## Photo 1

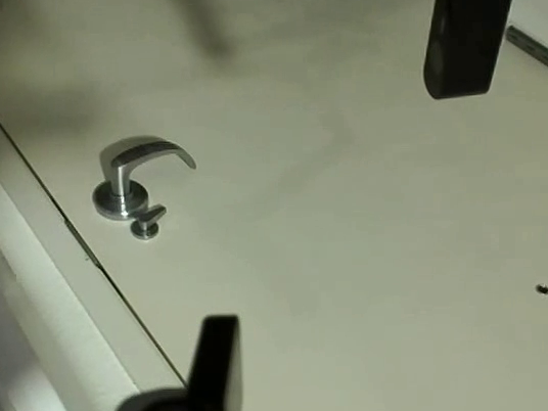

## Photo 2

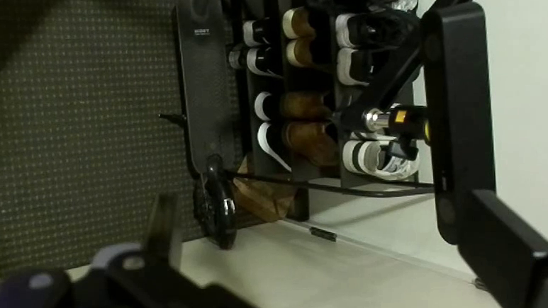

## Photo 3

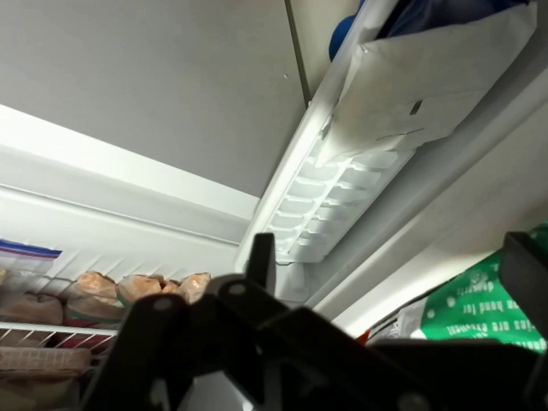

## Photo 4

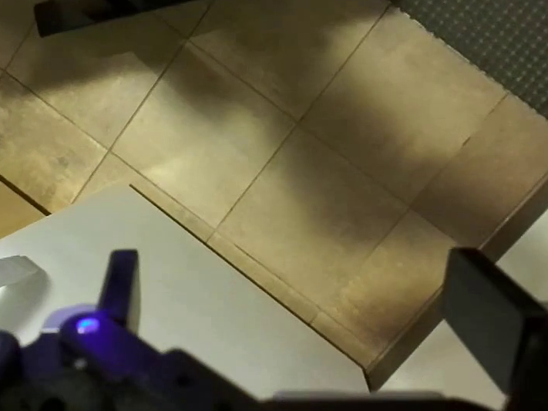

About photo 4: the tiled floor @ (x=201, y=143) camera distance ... 146 cm.
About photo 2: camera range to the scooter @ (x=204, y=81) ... 177 cm.
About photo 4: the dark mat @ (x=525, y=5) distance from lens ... 143 cm.
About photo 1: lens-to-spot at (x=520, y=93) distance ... 134 cm.
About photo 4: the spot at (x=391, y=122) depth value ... 146 cm.
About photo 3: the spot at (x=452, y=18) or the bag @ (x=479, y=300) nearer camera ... The bag @ (x=479, y=300).
